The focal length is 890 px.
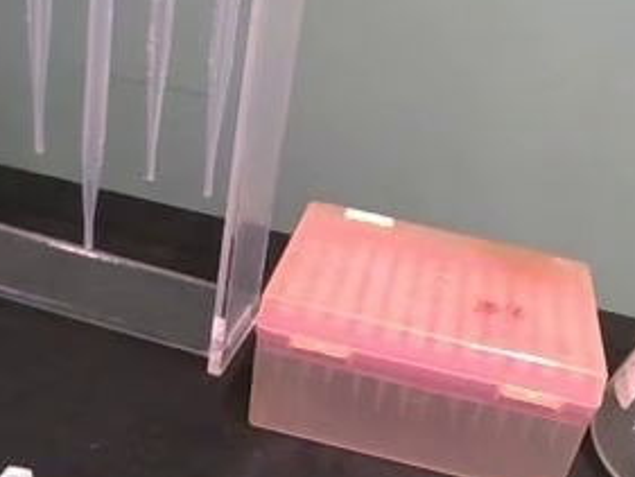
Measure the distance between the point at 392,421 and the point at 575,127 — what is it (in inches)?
18.78

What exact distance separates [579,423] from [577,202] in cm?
48.6

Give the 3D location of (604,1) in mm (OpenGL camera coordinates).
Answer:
(213, 177, -658)

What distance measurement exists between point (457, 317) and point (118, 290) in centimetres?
14.9

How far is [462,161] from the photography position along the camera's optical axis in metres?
0.736

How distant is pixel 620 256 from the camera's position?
0.752m

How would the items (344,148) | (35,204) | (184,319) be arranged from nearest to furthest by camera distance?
(184,319), (35,204), (344,148)

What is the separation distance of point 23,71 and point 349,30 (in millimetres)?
289

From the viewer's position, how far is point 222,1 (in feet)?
0.961

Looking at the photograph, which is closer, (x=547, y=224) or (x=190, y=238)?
(x=190, y=238)

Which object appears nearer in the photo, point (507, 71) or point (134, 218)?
point (134, 218)

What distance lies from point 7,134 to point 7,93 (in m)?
0.039

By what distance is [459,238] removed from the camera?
1.123 feet

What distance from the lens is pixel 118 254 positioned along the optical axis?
404mm

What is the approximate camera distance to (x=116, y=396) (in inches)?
12.27

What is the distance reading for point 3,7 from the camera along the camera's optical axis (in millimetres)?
749

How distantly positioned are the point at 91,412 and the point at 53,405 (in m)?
0.013

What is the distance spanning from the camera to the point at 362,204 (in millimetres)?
773

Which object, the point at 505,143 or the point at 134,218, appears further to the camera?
the point at 505,143

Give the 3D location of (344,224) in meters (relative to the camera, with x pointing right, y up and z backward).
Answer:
(0.010, 0.005, -0.336)

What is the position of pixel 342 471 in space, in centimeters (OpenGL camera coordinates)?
(0.8, -7.7, -29.5)

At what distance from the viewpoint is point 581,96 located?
0.696 meters

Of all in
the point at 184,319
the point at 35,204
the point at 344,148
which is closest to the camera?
the point at 184,319
